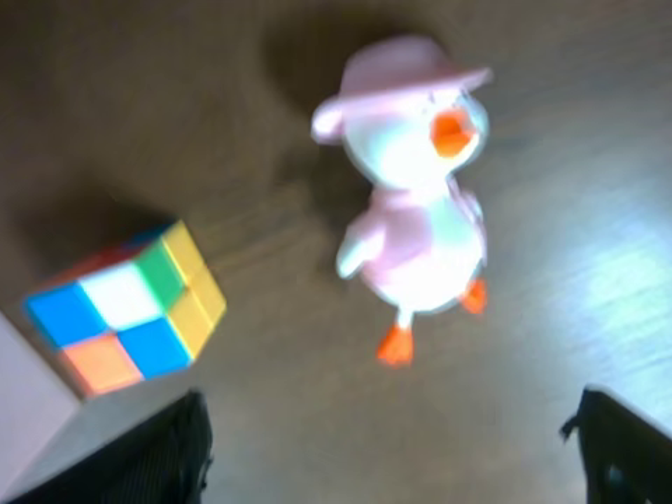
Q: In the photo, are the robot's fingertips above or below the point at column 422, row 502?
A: Above.
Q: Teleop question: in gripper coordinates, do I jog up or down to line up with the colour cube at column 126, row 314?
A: Down.
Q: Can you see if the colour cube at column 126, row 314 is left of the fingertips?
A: Yes.
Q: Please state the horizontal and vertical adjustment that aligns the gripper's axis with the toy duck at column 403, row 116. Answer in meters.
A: 0.007 meters right, 0.048 meters up.
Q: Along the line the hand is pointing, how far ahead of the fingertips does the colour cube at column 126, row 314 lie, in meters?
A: Approximately 0.081 meters.
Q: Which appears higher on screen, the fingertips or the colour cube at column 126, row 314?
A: The colour cube at column 126, row 314.
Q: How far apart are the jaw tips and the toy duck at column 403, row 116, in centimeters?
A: Approximately 10.2 centimeters.
